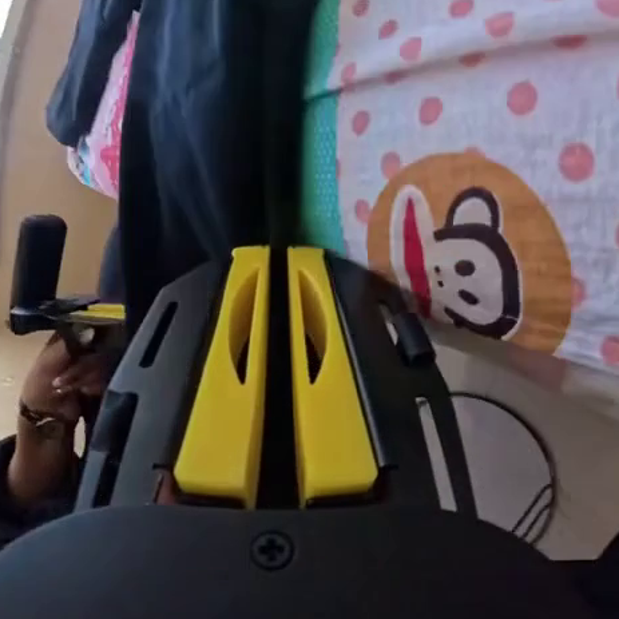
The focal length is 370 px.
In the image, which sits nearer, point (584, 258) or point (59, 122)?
point (584, 258)

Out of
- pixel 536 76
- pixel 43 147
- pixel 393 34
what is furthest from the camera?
pixel 43 147

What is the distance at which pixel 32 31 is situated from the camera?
36.54 inches

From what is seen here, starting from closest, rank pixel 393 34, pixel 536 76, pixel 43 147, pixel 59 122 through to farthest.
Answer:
1. pixel 536 76
2. pixel 393 34
3. pixel 59 122
4. pixel 43 147

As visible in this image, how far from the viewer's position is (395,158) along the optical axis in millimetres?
116

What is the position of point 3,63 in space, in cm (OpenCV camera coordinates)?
(-124.6, -97.7, 98.5)

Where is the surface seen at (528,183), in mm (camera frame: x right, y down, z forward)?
(58, -31, 86)

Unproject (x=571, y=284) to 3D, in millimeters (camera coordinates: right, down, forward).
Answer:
(69, -5, 86)

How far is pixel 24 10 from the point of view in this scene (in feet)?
2.855

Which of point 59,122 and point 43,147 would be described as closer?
point 59,122

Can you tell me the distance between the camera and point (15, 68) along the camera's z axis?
0.960 metres

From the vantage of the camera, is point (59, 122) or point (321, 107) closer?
point (321, 107)

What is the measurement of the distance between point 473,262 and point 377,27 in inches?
3.48

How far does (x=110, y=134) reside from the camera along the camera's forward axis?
1.406ft

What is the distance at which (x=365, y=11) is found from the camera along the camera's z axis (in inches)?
4.40

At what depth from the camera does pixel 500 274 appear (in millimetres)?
102

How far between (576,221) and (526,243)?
0.016m

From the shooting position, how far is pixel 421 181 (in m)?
0.111

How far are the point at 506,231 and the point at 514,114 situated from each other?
3.2 cm

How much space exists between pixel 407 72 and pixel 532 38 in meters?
0.043

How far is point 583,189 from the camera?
0.075m

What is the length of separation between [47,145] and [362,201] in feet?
5.195
